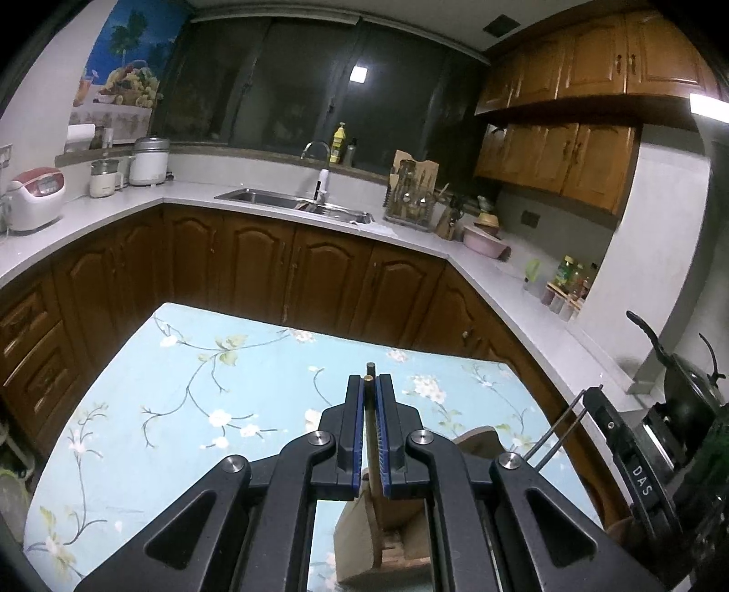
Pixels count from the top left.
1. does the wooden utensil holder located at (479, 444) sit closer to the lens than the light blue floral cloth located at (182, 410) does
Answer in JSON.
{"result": true}
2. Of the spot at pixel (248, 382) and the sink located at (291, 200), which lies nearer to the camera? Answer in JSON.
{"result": "spot at pixel (248, 382)"}
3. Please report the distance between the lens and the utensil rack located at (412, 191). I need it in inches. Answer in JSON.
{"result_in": 57.7}
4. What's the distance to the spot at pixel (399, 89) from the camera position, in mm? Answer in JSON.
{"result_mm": 1419}
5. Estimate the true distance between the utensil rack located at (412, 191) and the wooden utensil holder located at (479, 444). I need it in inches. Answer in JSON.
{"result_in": 59.7}
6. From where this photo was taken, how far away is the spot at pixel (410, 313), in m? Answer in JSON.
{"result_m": 1.425}
